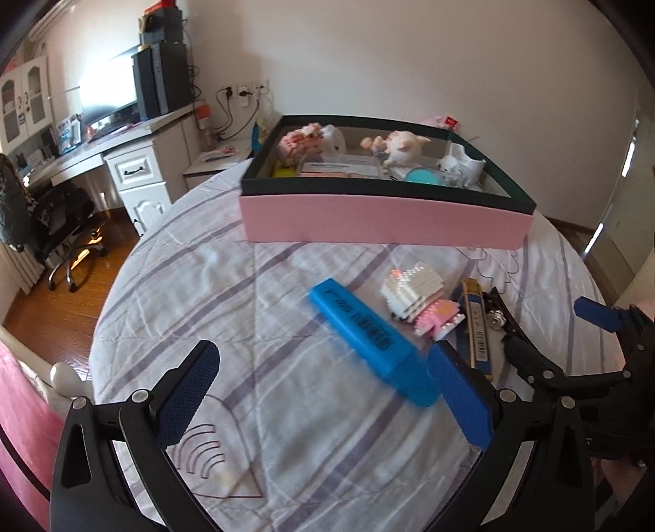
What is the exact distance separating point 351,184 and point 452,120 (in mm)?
1451

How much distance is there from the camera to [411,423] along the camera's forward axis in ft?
0.364

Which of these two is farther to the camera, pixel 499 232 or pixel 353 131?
pixel 353 131

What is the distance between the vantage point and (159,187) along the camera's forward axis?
88.1cm

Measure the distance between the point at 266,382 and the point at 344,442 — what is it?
0.054 m

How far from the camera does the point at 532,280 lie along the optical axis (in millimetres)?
183

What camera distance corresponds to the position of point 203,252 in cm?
20.1

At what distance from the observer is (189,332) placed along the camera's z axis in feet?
0.482

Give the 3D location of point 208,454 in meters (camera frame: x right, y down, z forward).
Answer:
(-0.059, 0.096, 0.095)

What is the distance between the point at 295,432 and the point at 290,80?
1.418 metres

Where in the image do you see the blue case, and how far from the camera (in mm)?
(371, 344), 136 mm

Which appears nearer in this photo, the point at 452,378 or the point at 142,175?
the point at 452,378

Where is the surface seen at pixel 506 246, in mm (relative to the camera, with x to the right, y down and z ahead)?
(196, -24, 215)

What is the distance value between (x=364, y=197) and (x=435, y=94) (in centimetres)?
140.7

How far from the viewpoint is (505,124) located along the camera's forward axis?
110.9 cm

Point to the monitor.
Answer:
(109,88)

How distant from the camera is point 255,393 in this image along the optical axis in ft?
0.403

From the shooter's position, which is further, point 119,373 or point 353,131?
point 353,131

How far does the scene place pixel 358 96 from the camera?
1.103 m
